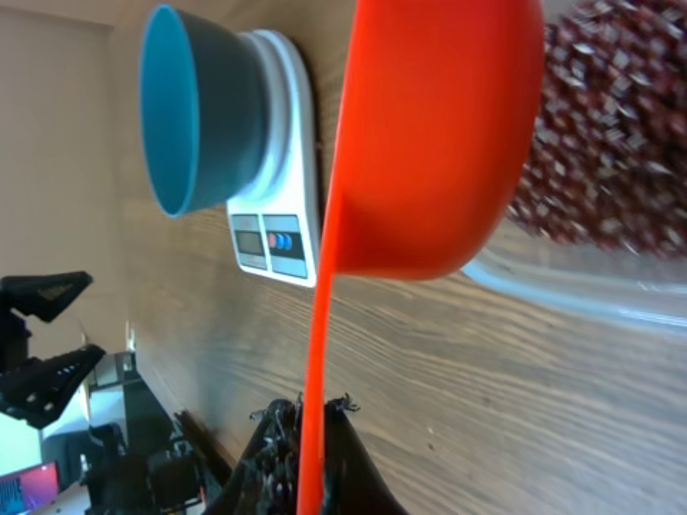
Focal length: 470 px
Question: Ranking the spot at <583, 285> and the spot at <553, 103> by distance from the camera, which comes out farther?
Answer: spot at <553, 103>

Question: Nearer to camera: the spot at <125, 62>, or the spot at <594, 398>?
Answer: spot at <594, 398>

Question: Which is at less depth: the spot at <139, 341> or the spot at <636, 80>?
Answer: spot at <636, 80>

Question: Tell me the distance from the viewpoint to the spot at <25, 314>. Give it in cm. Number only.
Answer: 44.1

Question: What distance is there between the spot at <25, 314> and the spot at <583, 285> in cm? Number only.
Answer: 49.2

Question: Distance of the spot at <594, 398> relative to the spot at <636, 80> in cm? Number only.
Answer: 13.8

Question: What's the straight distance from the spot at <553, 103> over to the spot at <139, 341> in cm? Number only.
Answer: 108.8

